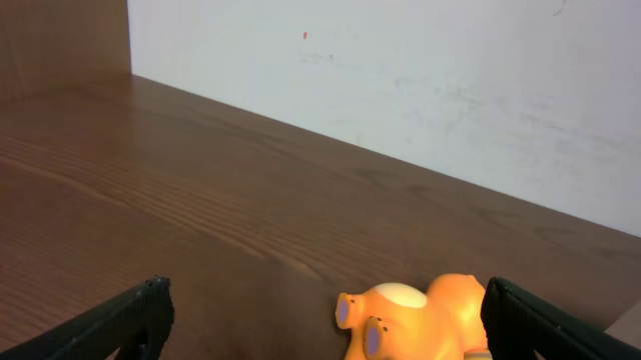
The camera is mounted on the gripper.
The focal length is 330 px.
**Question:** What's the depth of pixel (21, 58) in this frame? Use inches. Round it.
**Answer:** About 19 in

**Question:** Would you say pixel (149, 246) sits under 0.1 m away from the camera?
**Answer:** No

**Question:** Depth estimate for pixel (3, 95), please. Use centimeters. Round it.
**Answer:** About 48 cm

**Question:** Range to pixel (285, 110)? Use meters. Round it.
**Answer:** About 0.63 m

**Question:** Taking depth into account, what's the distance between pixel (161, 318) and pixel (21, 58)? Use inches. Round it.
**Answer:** About 24 in

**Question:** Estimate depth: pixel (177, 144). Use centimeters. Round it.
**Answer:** About 49 cm

